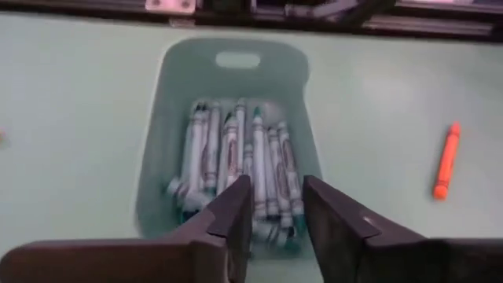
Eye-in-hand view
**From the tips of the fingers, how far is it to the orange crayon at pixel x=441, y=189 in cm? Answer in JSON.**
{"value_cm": 18.5}

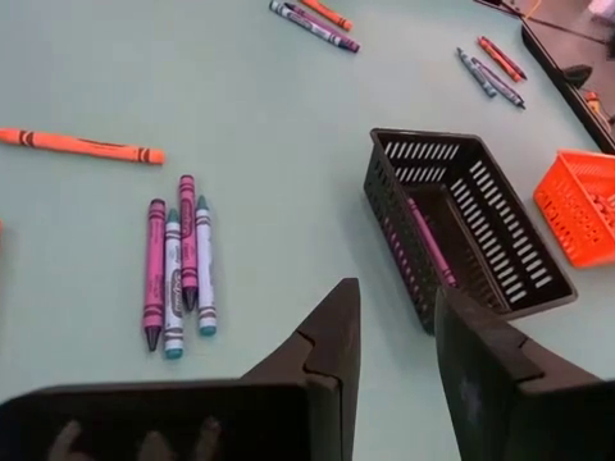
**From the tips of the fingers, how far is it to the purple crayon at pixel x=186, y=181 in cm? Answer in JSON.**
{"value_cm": 19.9}

